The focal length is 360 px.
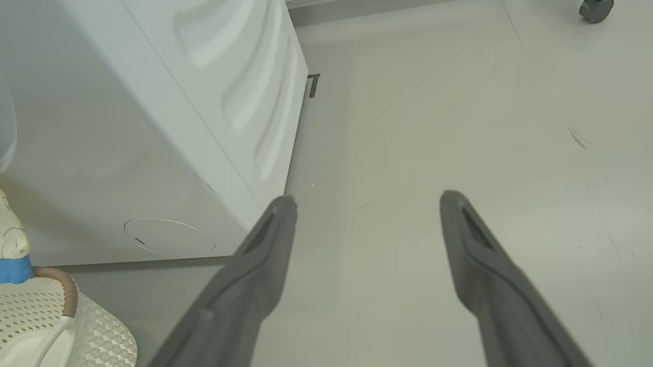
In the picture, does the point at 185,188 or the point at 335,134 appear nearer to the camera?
the point at 185,188

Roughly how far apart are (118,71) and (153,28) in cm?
6.0

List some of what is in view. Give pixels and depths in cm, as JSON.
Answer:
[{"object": "caster wheel", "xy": [595, 7], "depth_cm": 65.1}, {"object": "washing machine", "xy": [119, 78], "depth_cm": 29.0}]

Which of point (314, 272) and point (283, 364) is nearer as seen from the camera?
point (283, 364)

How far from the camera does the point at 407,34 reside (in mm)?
812

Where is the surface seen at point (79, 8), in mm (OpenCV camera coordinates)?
(-166, -118, 254)

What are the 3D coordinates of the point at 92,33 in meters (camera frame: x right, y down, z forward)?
(-0.163, -0.105, 0.265)

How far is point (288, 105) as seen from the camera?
0.635m

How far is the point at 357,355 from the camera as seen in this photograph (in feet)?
1.401

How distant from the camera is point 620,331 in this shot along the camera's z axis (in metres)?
0.357

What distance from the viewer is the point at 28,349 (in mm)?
549

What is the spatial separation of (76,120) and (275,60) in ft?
1.045

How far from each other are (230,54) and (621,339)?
1.784 feet

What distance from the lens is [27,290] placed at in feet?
1.577

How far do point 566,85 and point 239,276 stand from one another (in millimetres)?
707

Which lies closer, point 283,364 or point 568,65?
point 283,364

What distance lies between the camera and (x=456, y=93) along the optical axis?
0.653m

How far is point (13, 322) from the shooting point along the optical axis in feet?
1.752
